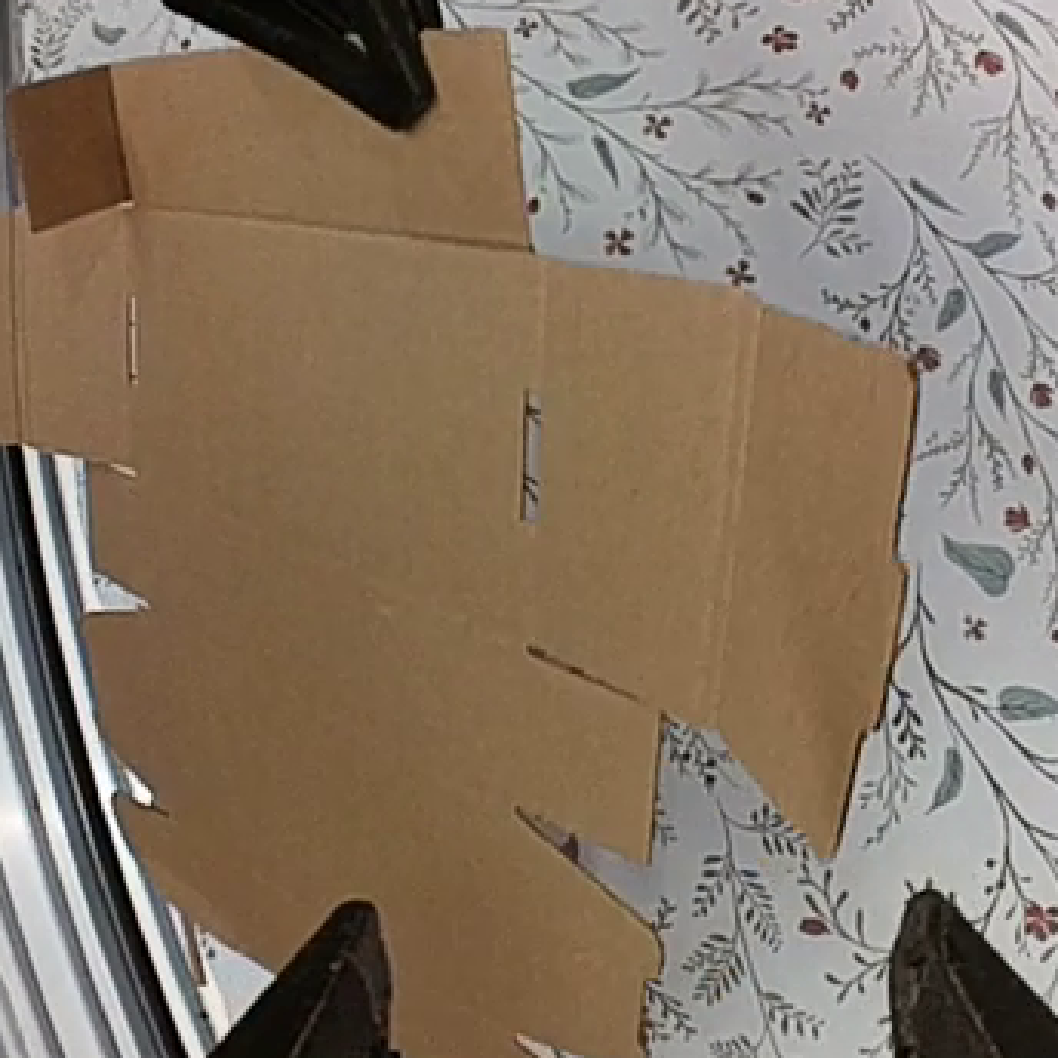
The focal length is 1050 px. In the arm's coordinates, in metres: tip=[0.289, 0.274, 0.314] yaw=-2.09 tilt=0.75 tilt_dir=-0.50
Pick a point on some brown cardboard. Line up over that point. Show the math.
Brown cardboard: at (269, 306)
Spot straight below the gripper: (649, 832)
Gap right in the image ≈ -0.098 m
Gap up in the image ≈ 0.133 m
Image right, in the arm's axes = (cos(yaw), sin(yaw)) = (cos(-2.09), sin(-2.09)) = (-0.496, -0.868)
Image up, in the arm's axes = (-sin(yaw), cos(yaw)) = (0.868, -0.496)
Move = gap right * image right + gap up * image up = -0.098 * (-0.496, -0.868) + 0.133 * (0.868, -0.496) = (0.164, 0.019) m
Target = tip + move = (0.289, 0.274) + (0.164, 0.019) = (0.453, 0.293) m
Length of the move = sqrt(0.164^2 + 0.019^2) = 0.165 m
Lined up to begin with (within 0.02 m)? 0.165 >= 0.02, so no
